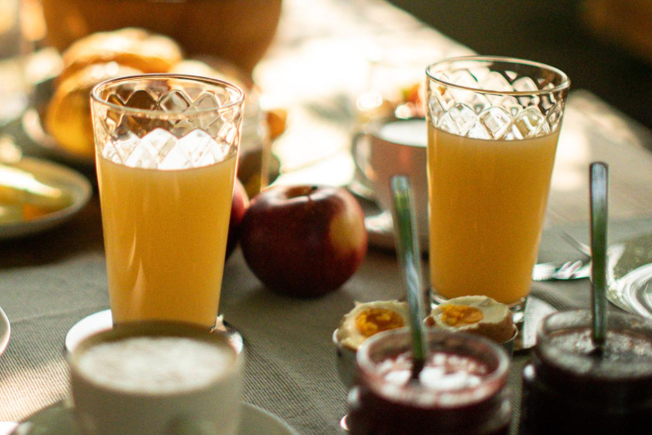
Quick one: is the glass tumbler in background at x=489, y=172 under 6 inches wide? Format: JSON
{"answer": true}

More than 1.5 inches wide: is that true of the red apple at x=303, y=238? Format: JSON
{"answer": true}

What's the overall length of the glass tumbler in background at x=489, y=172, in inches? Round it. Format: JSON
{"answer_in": 5}

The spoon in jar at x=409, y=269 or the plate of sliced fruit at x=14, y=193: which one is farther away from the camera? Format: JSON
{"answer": "plate of sliced fruit"}

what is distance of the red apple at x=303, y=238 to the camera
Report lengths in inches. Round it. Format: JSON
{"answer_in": 33}

